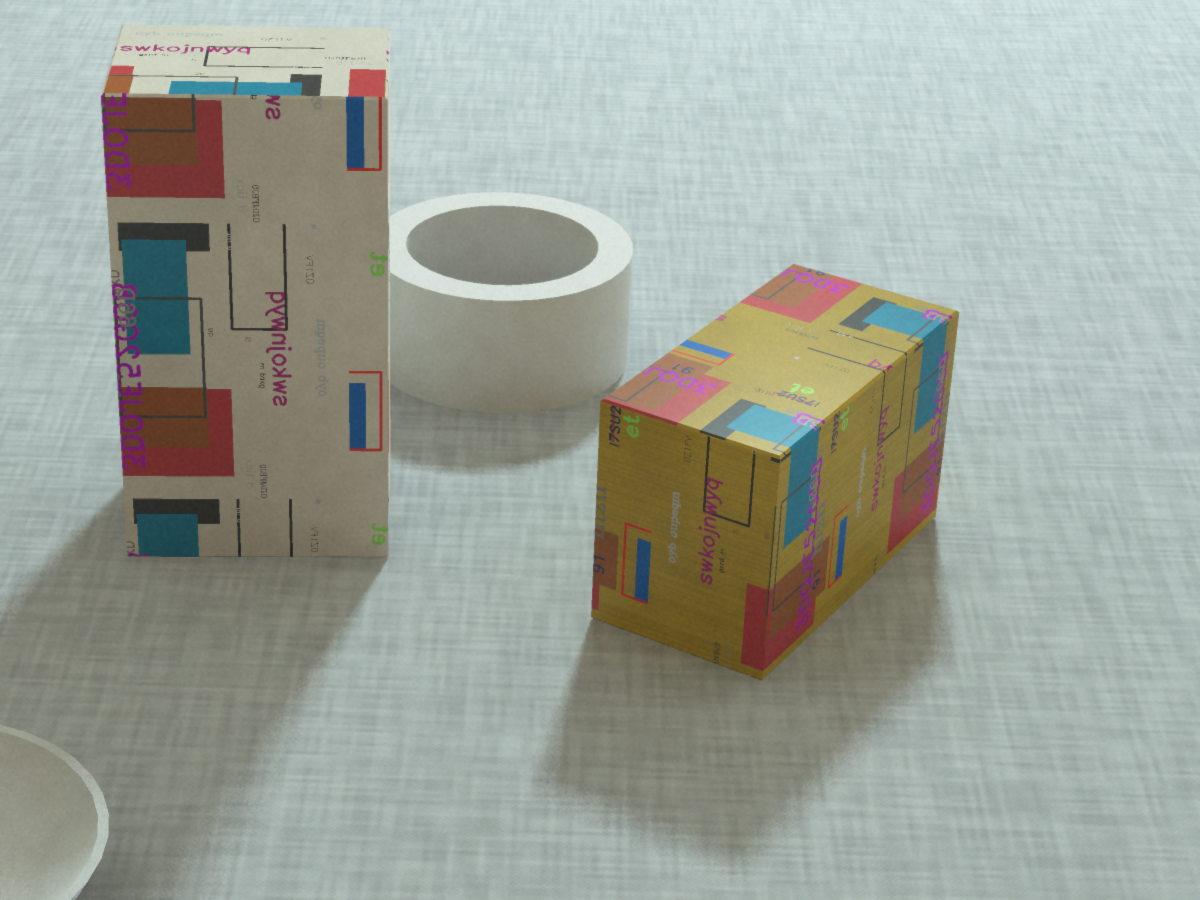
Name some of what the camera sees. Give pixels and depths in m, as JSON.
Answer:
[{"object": "box", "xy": [770, 467], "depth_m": 0.812}]

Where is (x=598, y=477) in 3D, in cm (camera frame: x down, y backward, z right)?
(0.9, -85.1, 0.0)

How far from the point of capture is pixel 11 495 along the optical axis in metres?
0.936

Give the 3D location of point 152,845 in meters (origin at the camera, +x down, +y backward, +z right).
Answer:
(0.116, -0.761, -0.131)

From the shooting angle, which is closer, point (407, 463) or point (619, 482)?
point (619, 482)

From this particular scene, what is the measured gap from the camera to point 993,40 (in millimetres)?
1398

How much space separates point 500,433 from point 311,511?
0.115 meters

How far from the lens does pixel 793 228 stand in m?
1.170

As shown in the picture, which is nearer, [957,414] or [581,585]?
[581,585]

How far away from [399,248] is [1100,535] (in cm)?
29.2

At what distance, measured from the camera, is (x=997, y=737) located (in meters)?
0.826

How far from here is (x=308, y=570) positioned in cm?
89.8

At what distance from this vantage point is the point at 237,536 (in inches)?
35.42

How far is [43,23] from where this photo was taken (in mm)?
1366

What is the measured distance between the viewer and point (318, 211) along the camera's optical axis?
843 millimetres

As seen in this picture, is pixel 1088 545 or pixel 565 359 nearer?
pixel 1088 545

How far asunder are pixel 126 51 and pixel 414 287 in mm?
176

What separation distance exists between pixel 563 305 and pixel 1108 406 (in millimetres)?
221
